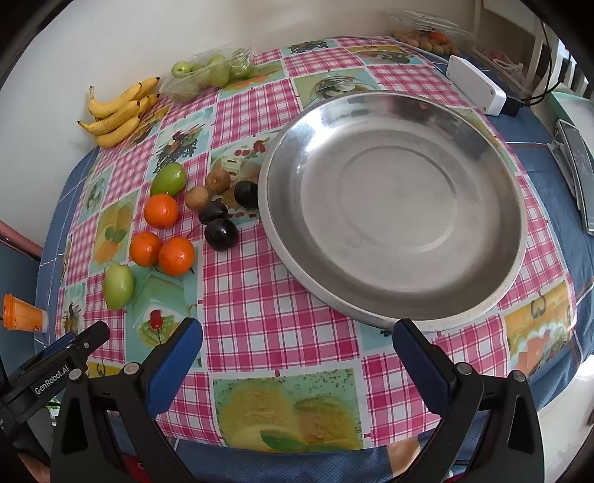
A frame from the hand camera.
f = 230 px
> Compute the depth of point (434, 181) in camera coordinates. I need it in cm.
17.8 cm
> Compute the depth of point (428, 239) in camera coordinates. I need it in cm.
16.3 cm
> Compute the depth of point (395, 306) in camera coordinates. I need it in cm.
14.1 cm
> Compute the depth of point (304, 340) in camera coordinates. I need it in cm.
15.9 cm
